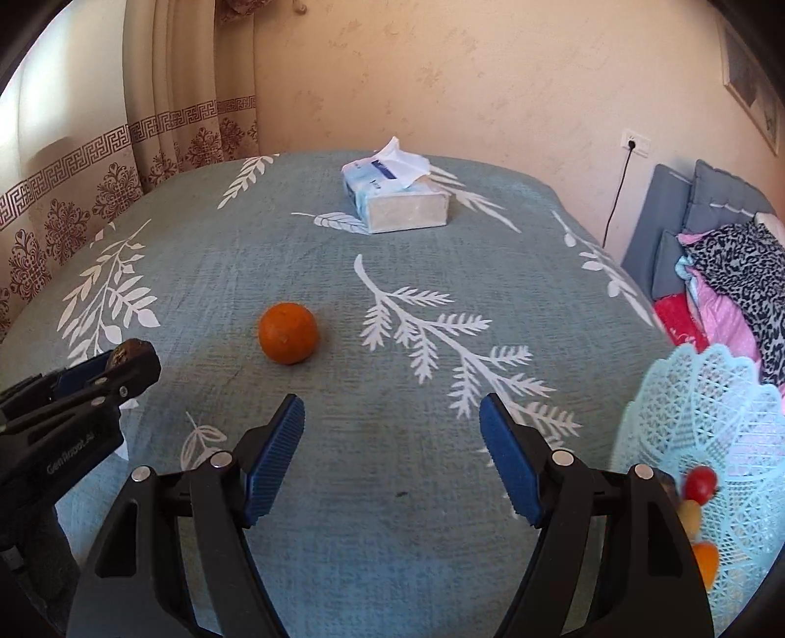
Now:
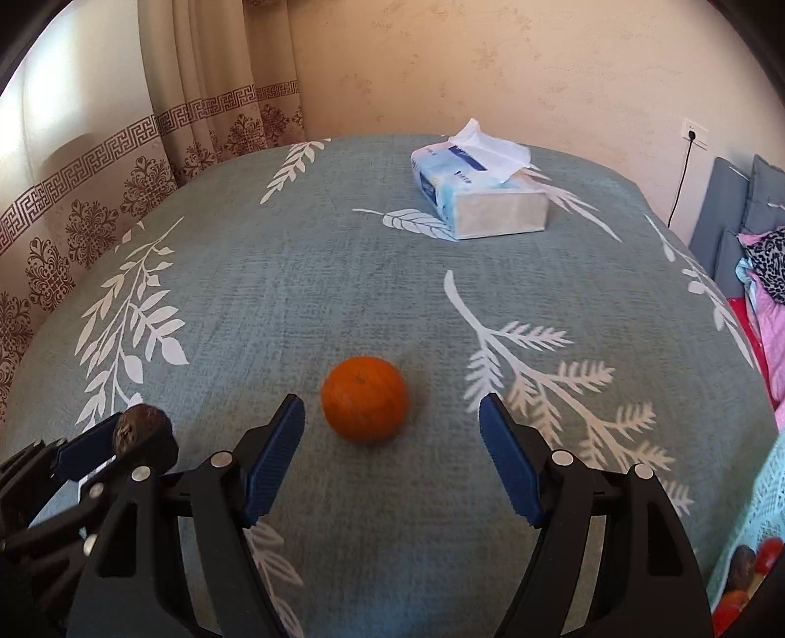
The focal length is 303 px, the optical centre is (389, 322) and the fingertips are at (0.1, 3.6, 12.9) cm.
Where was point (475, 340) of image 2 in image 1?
[372, 299]
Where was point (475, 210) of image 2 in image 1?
[383, 209]
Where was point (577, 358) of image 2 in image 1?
[456, 311]
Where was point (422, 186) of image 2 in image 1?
[348, 194]
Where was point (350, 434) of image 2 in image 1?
[274, 353]
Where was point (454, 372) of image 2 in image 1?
[355, 320]
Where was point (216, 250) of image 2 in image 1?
[180, 244]
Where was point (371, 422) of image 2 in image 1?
[288, 340]
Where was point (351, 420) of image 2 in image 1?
[275, 340]
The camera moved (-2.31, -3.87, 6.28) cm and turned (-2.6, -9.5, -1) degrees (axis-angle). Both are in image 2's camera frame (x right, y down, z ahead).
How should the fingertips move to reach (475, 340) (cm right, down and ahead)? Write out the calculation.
Same point in image 1: (372, 299)
Lens distortion: small
Without the rotation = (372, 299) rotated by (2.6, 9.5, 1) degrees = (423, 285)
Shift in y = 285 - 340 = -55 px
Pixels from centre = 285 - 322 = -37 px
Depth = (focal length * move down - pixels from centre * move ahead) / shift = (303 * (-3.87) - (-37) * 6.28) / (-55) = (-1172.61 - (-232.36)) / (-55) = -940.25 / (-55) = 17.1 cm
Right of the camera: about 5.0 cm
Down from the camera: about 1.1 cm
From the fingertips = (right, down, depth) - fingertips = (5.0, 1.1, 17.1) - (0.1, 3.6, 12.9) = (4.9, -2.5, 4.2) cm
Would the fingertips close on that exact spot? no
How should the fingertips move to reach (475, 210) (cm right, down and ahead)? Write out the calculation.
Same point in image 1: (383, 209)
Lens distortion: too large to triangulate
Depth: about 21.8 cm
Right of the camera: about 6.7 cm
Down from the camera: about -8.7 cm
From the fingertips = (right, down, depth) - fingertips = (6.7, -8.7, 21.8) - (0.1, 3.6, 12.9) = (6.6, -12.3, 8.9) cm
Would the fingertips close on that exact spot? no
